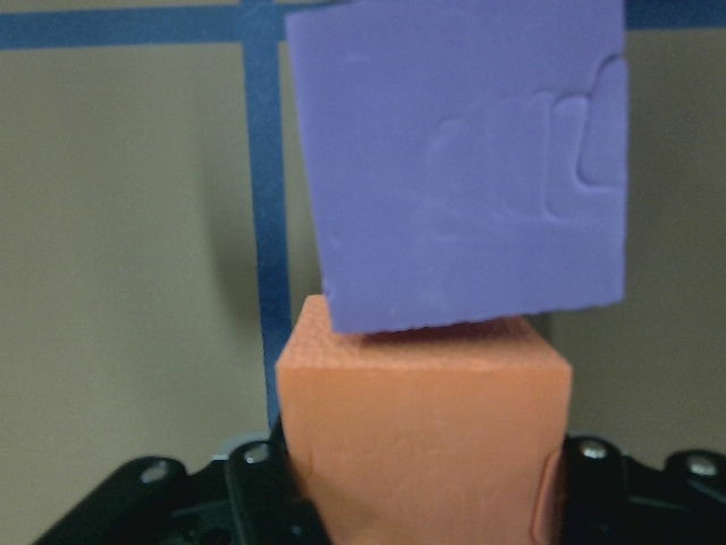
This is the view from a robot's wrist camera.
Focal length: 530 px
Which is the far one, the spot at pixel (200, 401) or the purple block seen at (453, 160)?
The spot at pixel (200, 401)

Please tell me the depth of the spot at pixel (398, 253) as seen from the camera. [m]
0.100 m

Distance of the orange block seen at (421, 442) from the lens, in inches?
4.4 in

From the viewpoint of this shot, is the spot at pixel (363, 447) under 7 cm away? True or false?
False

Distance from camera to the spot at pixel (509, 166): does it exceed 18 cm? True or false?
False

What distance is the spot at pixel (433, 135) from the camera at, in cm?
9.4 cm

